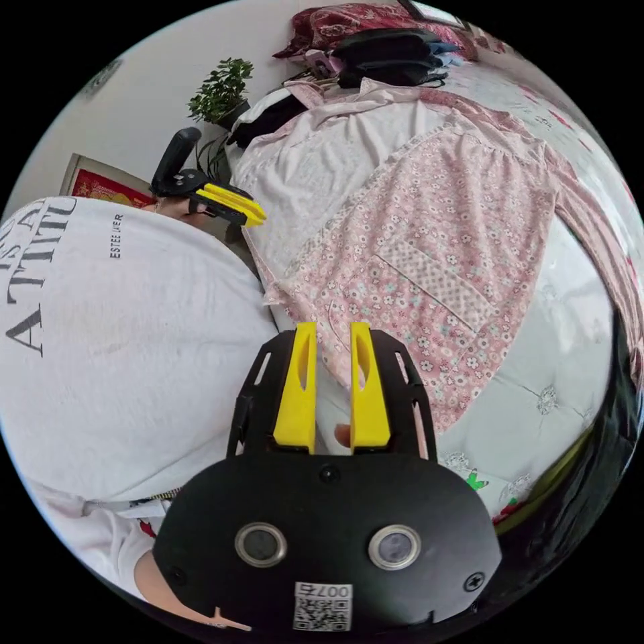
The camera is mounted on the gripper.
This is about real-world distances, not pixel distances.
Straight-line distance, point column 402, row 222 to point column 488, row 286: 0.146 meters.
Point column 276, row 493 lies at a distance from point column 418, row 337 of about 0.208 meters.
Relative to the camera, point column 402, row 222 sits at a depth of 0.228 meters.
Given point column 327, row 278 and point column 276, row 493, the farther one from the lens is point column 327, row 278.
The estimated depth of point column 467, row 415 from the camera is 0.163 meters.
The range from the camera to point column 477, row 294 is 0.175 meters.
The distance between the lens and point column 488, row 286 is 0.171 meters.
Straight-line distance, point column 477, row 294 to point column 327, row 278: 0.202 meters.
